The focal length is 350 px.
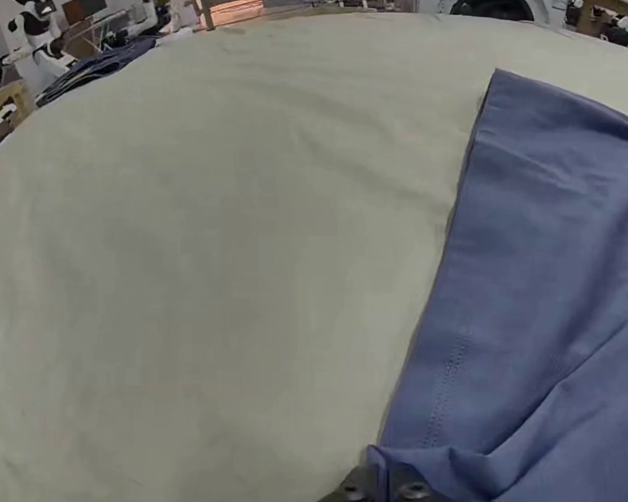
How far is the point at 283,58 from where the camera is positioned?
0.43 metres

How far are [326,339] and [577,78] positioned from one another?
501 millimetres

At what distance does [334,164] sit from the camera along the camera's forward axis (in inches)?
8.69

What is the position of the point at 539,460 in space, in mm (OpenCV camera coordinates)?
(97, 89, 109)

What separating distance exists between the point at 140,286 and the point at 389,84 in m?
0.28

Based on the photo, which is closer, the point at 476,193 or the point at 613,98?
the point at 476,193

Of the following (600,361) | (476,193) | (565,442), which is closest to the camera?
(565,442)

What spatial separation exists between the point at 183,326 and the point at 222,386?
0.04 m

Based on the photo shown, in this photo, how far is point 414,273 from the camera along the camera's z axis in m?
0.16

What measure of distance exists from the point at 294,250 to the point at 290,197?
4.2cm

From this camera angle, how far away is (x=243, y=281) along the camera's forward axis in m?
0.17

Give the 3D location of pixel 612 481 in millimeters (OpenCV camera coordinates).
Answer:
(134, 101, 91)

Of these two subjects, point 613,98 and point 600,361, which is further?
point 613,98

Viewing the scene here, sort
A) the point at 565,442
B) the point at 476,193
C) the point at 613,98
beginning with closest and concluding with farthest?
the point at 565,442, the point at 476,193, the point at 613,98

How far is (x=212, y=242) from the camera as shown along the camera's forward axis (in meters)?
0.19

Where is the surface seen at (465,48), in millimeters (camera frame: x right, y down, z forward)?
(203, -307, 426)

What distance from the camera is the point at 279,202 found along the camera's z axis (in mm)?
201

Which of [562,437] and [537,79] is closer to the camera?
[562,437]

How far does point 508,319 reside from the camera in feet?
0.50

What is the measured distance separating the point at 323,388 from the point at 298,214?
99mm

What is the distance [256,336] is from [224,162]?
0.15 m

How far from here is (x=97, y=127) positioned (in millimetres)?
380

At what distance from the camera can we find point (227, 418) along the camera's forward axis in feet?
0.40
